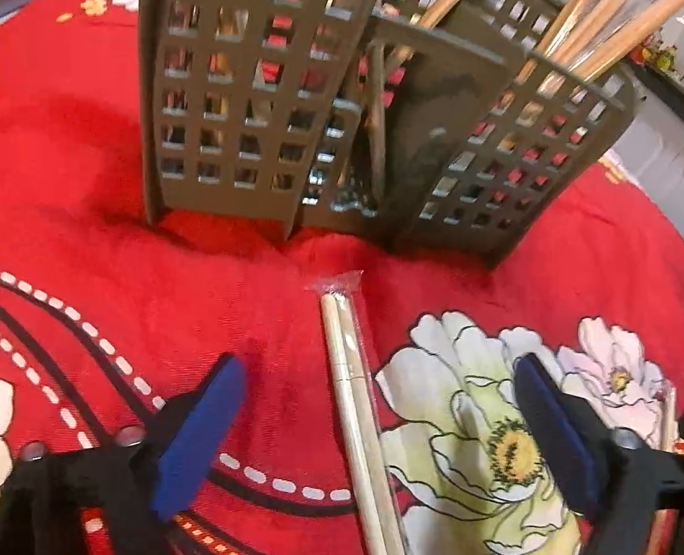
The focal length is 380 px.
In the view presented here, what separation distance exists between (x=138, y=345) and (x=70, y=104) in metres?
0.15

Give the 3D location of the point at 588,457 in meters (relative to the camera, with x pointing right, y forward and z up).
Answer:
(0.052, 0.064, -0.040)

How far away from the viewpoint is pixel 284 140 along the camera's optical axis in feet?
0.40

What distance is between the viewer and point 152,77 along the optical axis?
9.7 centimetres

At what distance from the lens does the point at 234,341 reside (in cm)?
12.2

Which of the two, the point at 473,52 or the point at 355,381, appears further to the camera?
the point at 355,381

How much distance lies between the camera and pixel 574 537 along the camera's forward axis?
0.11 metres

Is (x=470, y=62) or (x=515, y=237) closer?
(x=470, y=62)

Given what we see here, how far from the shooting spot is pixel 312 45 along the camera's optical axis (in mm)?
95

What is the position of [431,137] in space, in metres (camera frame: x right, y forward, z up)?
(0.031, 0.127, 0.049)

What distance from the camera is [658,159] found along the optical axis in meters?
0.82

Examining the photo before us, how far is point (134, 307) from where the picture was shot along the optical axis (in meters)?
0.12

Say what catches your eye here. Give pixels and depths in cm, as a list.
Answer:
- grey utensil holder (265, 101): 11.2 cm

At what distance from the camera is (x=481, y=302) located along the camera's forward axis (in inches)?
6.55

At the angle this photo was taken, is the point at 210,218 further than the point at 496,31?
Yes

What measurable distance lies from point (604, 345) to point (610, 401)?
36 millimetres

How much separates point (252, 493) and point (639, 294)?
0.28m
